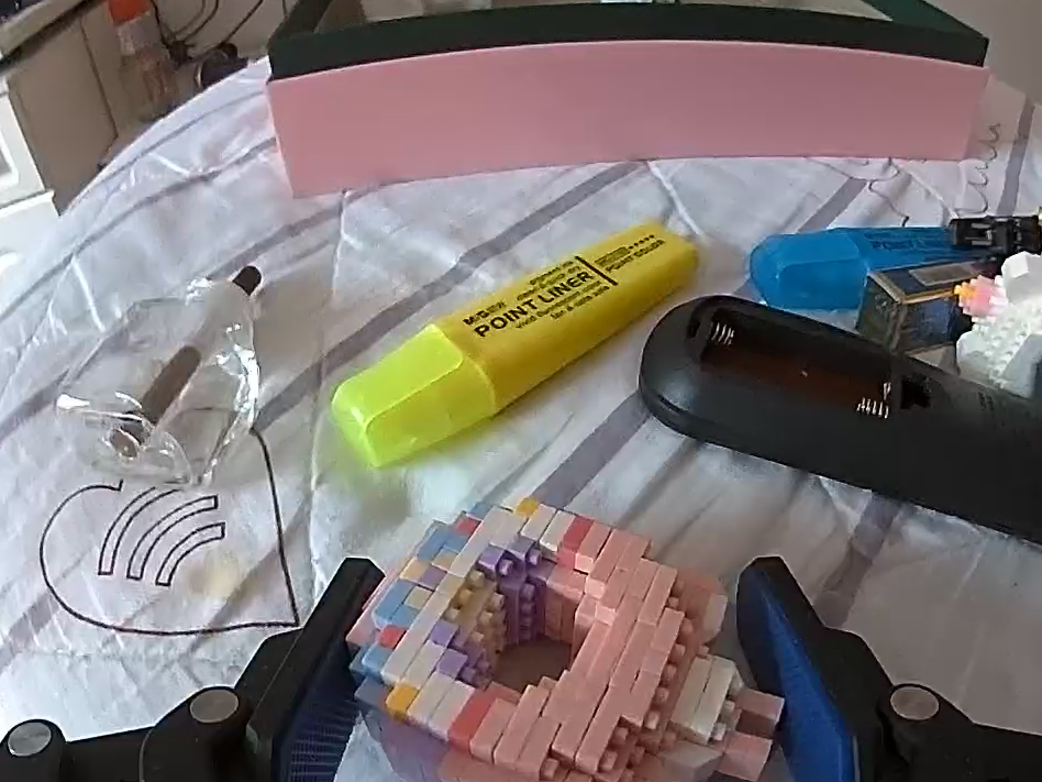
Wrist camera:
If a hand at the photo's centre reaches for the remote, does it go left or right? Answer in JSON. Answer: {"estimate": "right"}
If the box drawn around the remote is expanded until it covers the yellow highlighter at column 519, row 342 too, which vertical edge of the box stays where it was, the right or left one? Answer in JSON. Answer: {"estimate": "right"}
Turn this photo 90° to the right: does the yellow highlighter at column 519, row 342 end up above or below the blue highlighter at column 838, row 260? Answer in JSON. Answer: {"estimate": "above"}
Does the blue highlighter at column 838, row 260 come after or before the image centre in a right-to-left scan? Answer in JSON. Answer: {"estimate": "before"}
